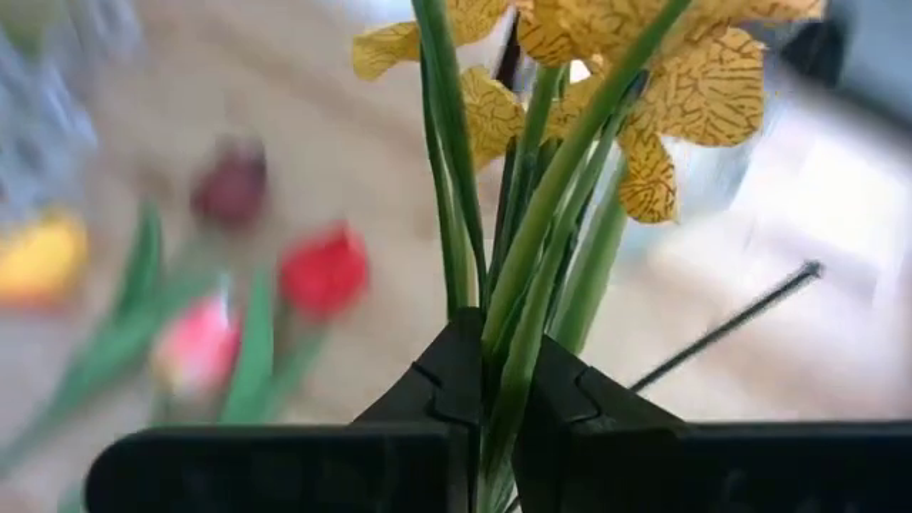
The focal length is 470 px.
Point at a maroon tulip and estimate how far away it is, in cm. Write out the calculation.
Location: (230, 193)
Endpoints: (211, 168), (264, 199)
Apparent span = √((264 - 211)² + (199 - 168)²) = 61 px
Real span ≈ 3.9 cm
Depth = focal length · real span / apparent span = 470 · 3.9 / 61 = 30.0 cm
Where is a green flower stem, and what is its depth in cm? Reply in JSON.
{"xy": [520, 258], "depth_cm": 8.5}
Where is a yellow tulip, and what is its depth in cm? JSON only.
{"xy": [46, 250], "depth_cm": 24.2}
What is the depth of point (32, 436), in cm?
21.8
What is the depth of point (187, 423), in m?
0.23
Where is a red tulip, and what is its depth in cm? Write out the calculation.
Location: (324, 262)
Endpoints: (283, 295), (365, 254)
Apparent span = √((365 - 283)² + (295 - 254)²) = 92 px
Real span ≈ 5.2 cm
Depth = focal length · real span / apparent span = 470 · 5.2 / 92 = 26.6 cm
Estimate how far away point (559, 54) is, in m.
0.09
